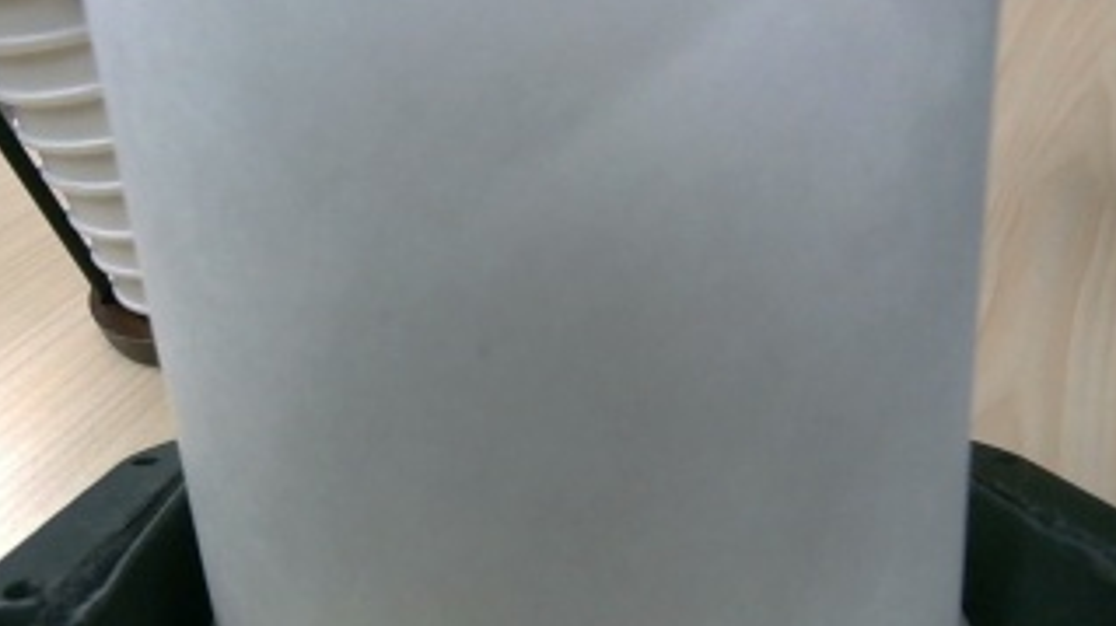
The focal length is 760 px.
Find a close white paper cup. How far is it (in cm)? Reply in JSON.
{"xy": [561, 229], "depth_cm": 4.5}
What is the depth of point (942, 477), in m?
0.063
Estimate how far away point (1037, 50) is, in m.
0.318
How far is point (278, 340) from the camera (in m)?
0.052
